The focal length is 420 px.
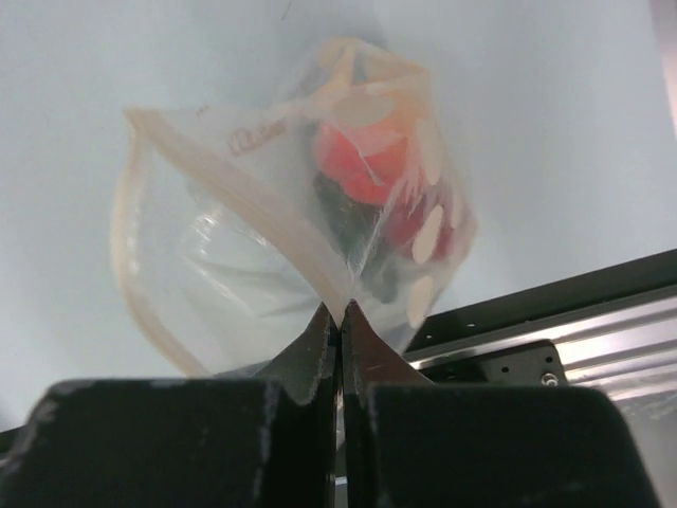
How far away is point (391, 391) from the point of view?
3.6 centimetres

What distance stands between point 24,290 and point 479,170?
0.53 meters

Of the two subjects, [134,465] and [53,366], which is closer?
[134,465]

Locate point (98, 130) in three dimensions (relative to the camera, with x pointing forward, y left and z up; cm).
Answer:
(42.4, 24.7, 12.9)

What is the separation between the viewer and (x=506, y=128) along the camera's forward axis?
35.0 centimetres

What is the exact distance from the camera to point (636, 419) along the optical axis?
1.332 feet

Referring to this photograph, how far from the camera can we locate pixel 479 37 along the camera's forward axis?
0.33 metres

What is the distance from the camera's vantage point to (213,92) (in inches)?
15.30

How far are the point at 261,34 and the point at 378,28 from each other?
103 mm

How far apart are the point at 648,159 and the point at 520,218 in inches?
4.55

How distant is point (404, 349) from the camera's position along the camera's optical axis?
1.407ft

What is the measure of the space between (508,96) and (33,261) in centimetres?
53.8

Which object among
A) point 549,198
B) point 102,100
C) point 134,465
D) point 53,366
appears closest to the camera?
point 134,465

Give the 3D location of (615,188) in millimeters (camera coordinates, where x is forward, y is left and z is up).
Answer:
(357, -241, 59)

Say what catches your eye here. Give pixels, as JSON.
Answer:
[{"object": "zip-top bag", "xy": [213, 243]}]

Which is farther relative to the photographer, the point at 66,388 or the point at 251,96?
the point at 251,96

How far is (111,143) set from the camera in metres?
0.42

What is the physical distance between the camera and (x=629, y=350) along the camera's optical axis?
1.273ft
